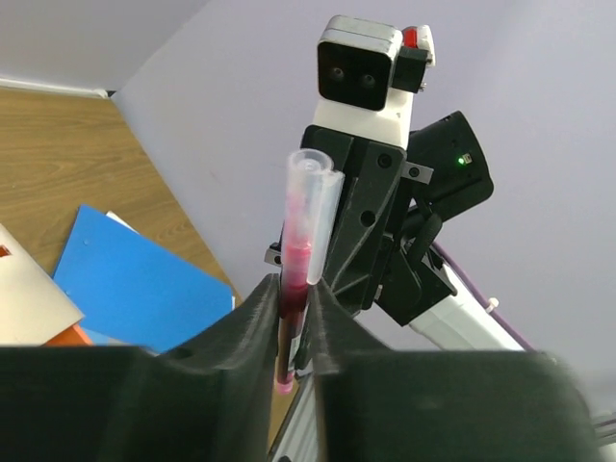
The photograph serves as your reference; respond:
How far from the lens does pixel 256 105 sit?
0.72 metres

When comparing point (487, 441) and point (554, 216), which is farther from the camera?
point (554, 216)

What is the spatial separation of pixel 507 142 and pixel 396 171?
1.737 feet

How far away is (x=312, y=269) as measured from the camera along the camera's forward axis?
0.12 meters

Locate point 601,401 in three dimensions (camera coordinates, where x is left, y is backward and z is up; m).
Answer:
(-0.550, -0.706, -0.315)

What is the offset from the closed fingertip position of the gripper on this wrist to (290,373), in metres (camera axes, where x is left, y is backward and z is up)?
(0.003, -0.022, -0.044)

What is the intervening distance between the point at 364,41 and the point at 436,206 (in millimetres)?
143

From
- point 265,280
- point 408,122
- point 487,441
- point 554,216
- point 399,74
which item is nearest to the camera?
point 487,441

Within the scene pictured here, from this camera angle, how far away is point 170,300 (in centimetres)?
60.4

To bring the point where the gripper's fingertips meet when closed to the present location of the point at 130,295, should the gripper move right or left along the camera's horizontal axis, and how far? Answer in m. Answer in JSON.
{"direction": "left", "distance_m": 0.255}

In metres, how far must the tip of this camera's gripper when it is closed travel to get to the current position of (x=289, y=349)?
0.03

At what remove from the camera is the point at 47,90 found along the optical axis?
62.0 centimetres

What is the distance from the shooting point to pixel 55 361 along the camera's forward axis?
0.110ft

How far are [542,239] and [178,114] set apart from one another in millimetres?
733

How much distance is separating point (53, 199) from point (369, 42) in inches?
20.53

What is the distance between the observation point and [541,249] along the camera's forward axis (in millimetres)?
660

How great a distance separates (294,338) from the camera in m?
0.15

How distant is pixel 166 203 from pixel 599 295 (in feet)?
2.66

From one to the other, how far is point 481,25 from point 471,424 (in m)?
0.71

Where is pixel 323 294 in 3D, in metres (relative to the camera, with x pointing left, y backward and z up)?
(-0.004, -0.117, -0.018)

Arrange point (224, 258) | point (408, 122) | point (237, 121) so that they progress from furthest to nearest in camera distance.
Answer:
1. point (224, 258)
2. point (237, 121)
3. point (408, 122)

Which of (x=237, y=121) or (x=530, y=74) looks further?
(x=237, y=121)

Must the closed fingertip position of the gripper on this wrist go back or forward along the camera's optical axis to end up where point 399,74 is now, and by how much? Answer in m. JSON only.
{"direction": "forward", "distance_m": 0.057}

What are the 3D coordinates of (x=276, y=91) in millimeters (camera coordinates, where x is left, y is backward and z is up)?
(64, -707, 270)

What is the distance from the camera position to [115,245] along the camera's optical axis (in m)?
0.57

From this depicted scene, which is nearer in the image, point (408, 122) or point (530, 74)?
point (408, 122)

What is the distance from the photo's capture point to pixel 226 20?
0.69 m
